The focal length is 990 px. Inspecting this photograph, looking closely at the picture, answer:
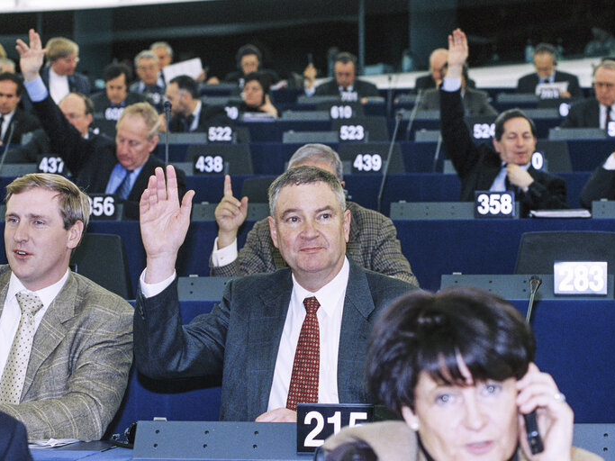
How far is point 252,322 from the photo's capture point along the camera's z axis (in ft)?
8.72

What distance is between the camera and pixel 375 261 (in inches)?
147

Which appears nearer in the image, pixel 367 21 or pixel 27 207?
pixel 27 207

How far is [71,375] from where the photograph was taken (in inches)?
105

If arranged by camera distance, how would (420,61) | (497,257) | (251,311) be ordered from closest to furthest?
(251,311), (497,257), (420,61)

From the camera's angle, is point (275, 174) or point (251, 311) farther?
point (275, 174)

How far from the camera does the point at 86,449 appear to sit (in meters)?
2.20

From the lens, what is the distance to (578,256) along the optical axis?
3.86 meters

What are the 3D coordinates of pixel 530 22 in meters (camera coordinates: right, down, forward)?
(3.63, -3.37, 16.10)

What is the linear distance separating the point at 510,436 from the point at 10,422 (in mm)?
751

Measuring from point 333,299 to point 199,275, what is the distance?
2.23m

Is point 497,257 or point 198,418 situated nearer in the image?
point 198,418

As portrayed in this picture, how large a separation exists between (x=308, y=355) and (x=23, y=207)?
930mm

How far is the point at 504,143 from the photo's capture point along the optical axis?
5.25 m

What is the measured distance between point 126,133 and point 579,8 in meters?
12.3

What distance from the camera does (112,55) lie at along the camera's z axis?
17.3 metres

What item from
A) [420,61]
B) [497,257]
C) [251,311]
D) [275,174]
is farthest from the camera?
[420,61]

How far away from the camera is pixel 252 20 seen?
17273mm

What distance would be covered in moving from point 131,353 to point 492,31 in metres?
14.4

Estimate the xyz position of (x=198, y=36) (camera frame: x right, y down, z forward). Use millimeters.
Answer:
(-1905, -3394, 17374)

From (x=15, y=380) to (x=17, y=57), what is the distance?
1523 cm

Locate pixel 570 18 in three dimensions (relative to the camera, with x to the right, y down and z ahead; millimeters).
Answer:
(4238, -3418, 15970)

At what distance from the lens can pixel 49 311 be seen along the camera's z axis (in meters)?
2.73
